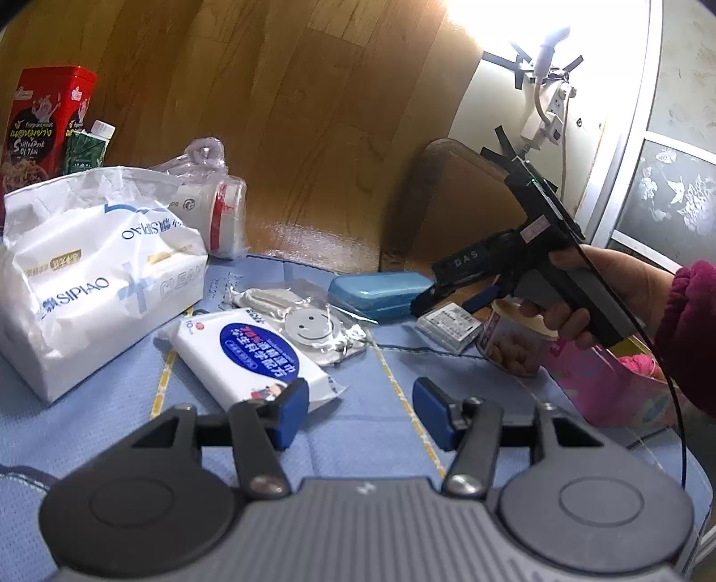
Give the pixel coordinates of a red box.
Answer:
(39, 121)

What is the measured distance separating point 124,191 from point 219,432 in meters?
0.17

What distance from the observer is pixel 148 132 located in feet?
1.03

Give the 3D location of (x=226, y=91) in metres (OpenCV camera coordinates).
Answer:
(-0.175, -0.271, 0.327)

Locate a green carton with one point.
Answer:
(86, 147)

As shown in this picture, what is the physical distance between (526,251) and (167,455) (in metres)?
0.28

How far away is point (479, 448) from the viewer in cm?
7.2

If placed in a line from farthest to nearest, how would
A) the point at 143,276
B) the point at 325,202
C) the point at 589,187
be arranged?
the point at 589,187 → the point at 325,202 → the point at 143,276

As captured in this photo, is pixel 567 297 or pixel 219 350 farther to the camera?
pixel 567 297

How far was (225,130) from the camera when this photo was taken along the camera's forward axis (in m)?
0.35

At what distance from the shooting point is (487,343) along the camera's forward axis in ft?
1.12

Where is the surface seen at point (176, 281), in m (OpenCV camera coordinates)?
(-0.125, -0.017, 0.195)

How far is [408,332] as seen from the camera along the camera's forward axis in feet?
1.07

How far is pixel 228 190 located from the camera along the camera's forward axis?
1.037 ft

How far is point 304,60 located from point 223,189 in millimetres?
207

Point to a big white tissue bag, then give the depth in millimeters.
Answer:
(99, 268), 138 millimeters

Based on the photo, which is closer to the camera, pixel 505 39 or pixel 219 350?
pixel 219 350

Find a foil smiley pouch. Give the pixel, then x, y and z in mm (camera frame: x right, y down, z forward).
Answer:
(309,331), at (-41, 17, 240)

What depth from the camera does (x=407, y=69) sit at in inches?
15.01

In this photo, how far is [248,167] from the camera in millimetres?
388

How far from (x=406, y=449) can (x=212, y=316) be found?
0.15m

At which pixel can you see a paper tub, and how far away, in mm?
(515, 340), 314 mm
